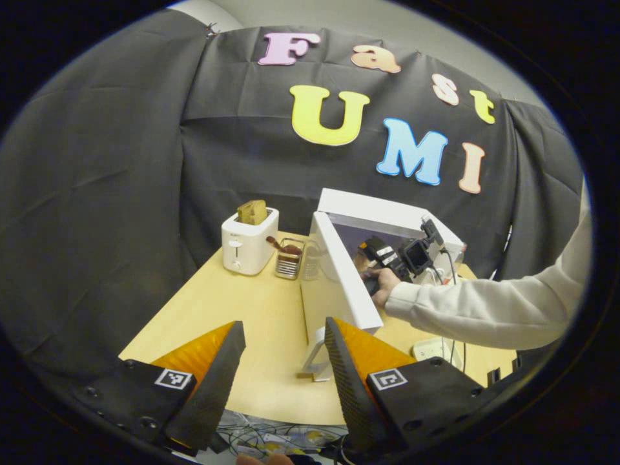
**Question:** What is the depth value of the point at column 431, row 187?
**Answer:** approximately 0.988 m

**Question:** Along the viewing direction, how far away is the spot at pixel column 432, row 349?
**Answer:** approximately 0.443 m

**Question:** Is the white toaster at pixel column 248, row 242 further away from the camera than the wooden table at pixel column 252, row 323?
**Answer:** yep

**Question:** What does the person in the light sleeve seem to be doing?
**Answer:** Using a handheld device at the open white appliance

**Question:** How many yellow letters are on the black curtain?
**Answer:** Two

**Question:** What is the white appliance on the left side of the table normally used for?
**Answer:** It is normally used for toasting slices of bread.

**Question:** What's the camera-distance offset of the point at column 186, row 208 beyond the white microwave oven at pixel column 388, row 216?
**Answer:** approximately 0.317 m

